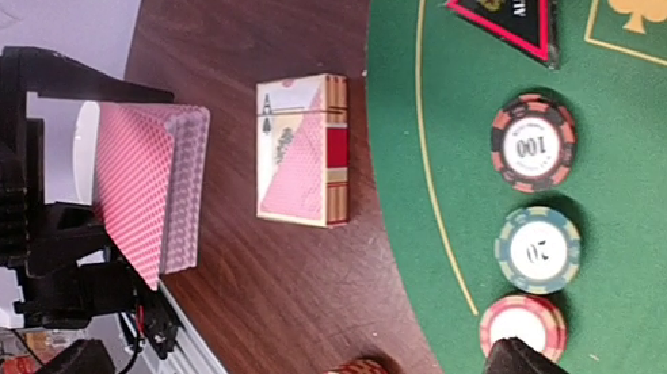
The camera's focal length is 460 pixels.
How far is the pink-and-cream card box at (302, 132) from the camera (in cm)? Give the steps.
Real size ~ 8.9 cm
Edges: (302, 77), (302, 222)
Size in the image = 222 - 77 = 145 px
Depth = focal length * real size / size in the image = 460 * 8.9 / 145 = 28.2 cm
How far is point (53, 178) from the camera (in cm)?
58.7
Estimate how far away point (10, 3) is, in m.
0.482
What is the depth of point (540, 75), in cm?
19.0
